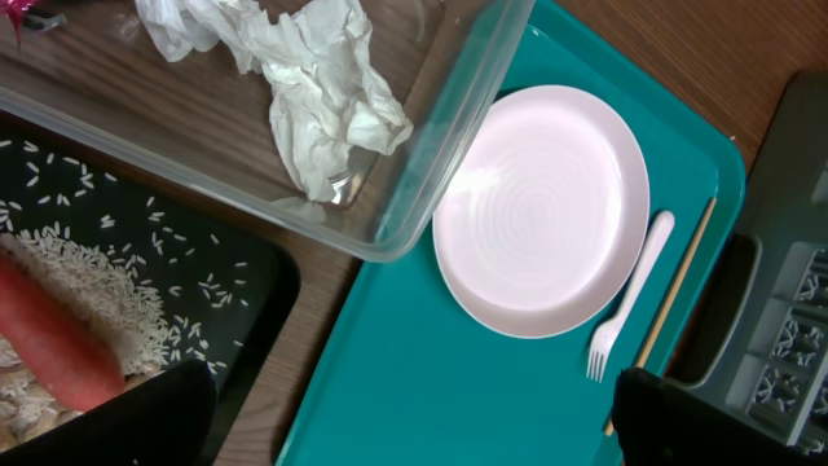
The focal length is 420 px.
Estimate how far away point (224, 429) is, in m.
0.276
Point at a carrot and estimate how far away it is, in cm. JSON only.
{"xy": [70, 360], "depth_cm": 22.5}
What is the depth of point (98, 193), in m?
0.234
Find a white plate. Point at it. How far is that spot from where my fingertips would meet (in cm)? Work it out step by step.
Where the fingertips would meet: pixel (411, 383), depth ≈ 9.5 cm
White plate: pixel (541, 214), depth ≈ 32.7 cm
Ahead = object depth - fingertip depth = 32.7 - 9.5 = 23.2 cm
Right of the fingertips ≈ 9.9 cm
Down from the fingertips ≈ -4.9 cm
Straight-line distance = √(ahead² + right² + down²) = √(23.2² + 9.9² + (-4.9)²) = 25.7 cm
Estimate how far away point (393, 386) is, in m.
0.316
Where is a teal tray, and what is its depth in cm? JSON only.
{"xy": [435, 392], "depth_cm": 32.8}
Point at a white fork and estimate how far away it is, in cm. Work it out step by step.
Location: (608, 330)
Edges: (588, 377), (666, 211)
Size in the image = √((666 - 588)² + (377 - 211)²) = 183 px
Physical size ≈ 16.0 cm
Depth = focal length · physical size / size in the image = 420 · 16.0 / 183 = 36.7 cm
